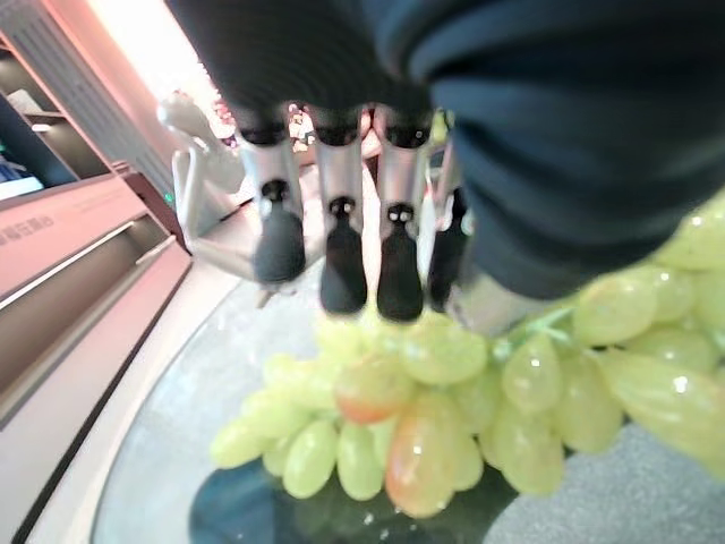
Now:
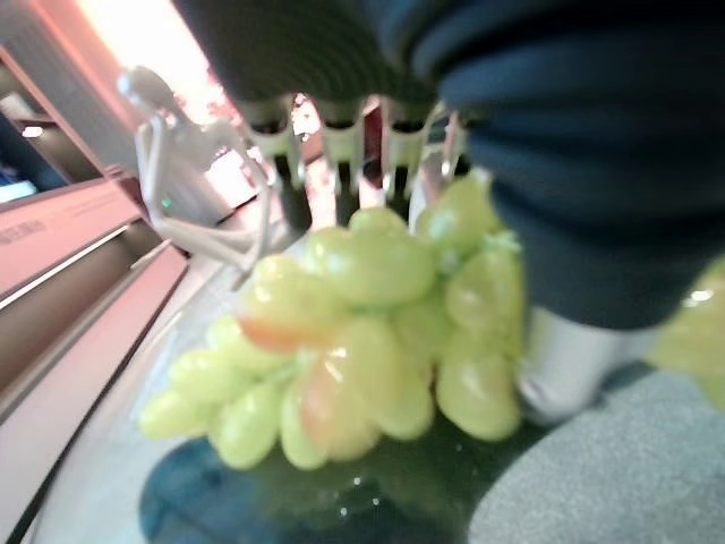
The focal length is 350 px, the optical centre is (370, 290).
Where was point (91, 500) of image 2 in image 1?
[142, 512]
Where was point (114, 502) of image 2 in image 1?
[167, 515]
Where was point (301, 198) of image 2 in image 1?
moved
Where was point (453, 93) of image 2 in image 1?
on the gripper
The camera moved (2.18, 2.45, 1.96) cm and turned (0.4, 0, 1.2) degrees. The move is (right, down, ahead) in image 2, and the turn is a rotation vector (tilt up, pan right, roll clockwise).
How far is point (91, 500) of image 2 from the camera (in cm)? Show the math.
In image 1: (142, 512)
Lens distortion: small
Corrected for the turn = (142, 512) rotated by (-0.4, 0, -1.2) degrees = (146, 520)
Shift in x = 146 - 91 = 55 px
Pixels from centre = 146 - 370 = -224 px
Depth = (focal length · move right - pixels from centre · move ahead) / shift = (350 · 2.18 - (-224) · 1.96) / 55 = (763 - (-439.04)) / 55 = 1202.04 / 55 = 21.9 cm
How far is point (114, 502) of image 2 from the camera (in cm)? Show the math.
In image 1: (167, 515)
Lens distortion: small
Corrected for the turn = (167, 515) rotated by (-0.4, 0, -1.2) degrees = (171, 523)
Shift in x = 171 - 114 = 57 px
Pixels from centre = 171 - 370 = -199 px
Depth = (focal length · move right - pixels from centre · move ahead) / shift = (350 · 2.18 - (-199) · 1.96) / 57 = (763 - (-390.04)) / 57 = 1153.04 / 57 = 20.2 cm
